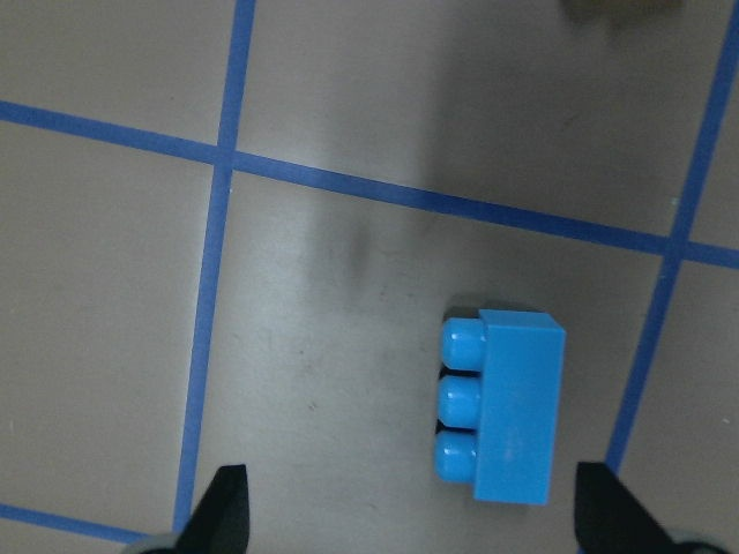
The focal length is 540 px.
Please report the distance between the lens and the spot at pixel <458, 164>. I'd say 26 centimeters.
Find the distance between the blue block @ <508, 405> and the camera. That's 25 centimeters.
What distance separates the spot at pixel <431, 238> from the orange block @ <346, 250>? This image doesn't seem to have an orange block in it.
I'm wondering how far the spot at pixel <667, 421> is from the spot at pixel <58, 537>. Best guess: 35 centimeters.
